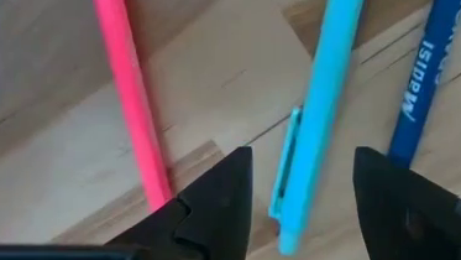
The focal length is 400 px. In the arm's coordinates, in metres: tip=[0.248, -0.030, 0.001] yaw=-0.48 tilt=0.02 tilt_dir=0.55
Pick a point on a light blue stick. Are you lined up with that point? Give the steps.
Light blue stick: at (333, 34)
Going straight down, the gripper lands at: (307, 149)
Offset right in the picture ≈ 0.006 m
Offset up in the picture ≈ 0.035 m
Picture right, in the arm's axes = (cos(yaw), sin(yaw)) = (cos(-0.48), sin(-0.48)) = (0.887, -0.462)
Picture up, in the arm's axes = (-sin(yaw), cos(yaw)) = (0.462, 0.887)
Move = offset right × picture right + offset up × picture up = 0.006 × (0.887, -0.462) + 0.035 × (0.462, 0.887) = (0.021, 0.028) m
New position = tip + move = (0.248, -0.030) + (0.021, 0.028) = (0.269, -0.002) m
Distance to move = √(0.021² + 0.028²) = 0.035 m
Lined up (within 0.02 m)? 0.035 ≥ 0.02, so no
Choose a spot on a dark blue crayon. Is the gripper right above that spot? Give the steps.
Dark blue crayon: at (438, 46)
Going straight down, the gripper lands at: (307, 149)
Offset right in the picture ≈ 0.034 m
Offset up in the picture ≈ 0.031 m
Picture right, in the arm's axes = (cos(yaw), sin(yaw)) = (cos(-0.48), sin(-0.48)) = (0.887, -0.462)
Picture up, in the arm's axes = (-sin(yaw), cos(yaw)) = (0.462, 0.887)
Move = offset right × picture right + offset up × picture up = 0.034 × (0.887, -0.462) + 0.031 × (0.462, 0.887) = (0.044, 0.012) m
New position = tip + move = (0.248, -0.030) + (0.044, 0.012) = (0.292, -0.018) m
Distance to move = √(0.044² + 0.012²) = 0.046 m
Lined up (within 0.02 m)? 0.046 ≥ 0.02, so no
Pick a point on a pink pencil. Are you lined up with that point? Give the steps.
Pink pencil: at (129, 71)
Going straight down, the gripper lands at: (307, 149)
Offset right in the picture ≈ -0.050 m
Offset up in the picture ≈ 0.025 m
Picture right, in the arm's axes = (cos(yaw), sin(yaw)) = (cos(-0.48), sin(-0.48)) = (0.887, -0.462)
Picture up, in the arm's axes = (-sin(yaw), cos(yaw)) = (0.462, 0.887)
Move = offset right × picture right + offset up × picture up = -0.050 × (0.887, -0.462) + 0.025 × (0.462, 0.887) = (-0.033, 0.045) m
New position = tip + move = (0.248, -0.030) + (-0.033, 0.045) = (0.215, 0.015) m
Distance to move = √((-0.033)² + 0.045²) = 0.056 m
Lined up (within 0.02 m)? 0.056 ≥ 0.02, so no
